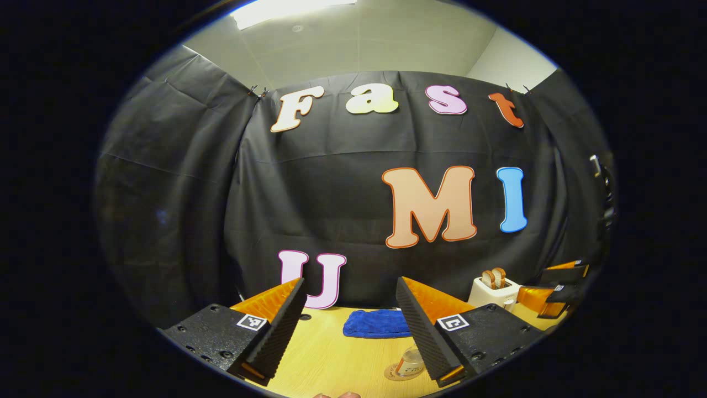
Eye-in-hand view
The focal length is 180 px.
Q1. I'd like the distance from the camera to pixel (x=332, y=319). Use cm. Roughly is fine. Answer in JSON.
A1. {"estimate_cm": 55}

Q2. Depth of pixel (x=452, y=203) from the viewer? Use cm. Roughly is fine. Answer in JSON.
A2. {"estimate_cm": 59}

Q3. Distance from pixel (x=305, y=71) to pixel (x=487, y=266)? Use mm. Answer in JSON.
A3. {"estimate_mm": 1472}

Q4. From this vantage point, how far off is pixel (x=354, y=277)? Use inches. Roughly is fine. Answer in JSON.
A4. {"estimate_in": 26}

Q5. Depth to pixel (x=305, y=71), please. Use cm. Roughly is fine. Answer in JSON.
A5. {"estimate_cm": 75}

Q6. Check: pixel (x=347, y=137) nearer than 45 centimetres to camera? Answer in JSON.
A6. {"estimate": false}

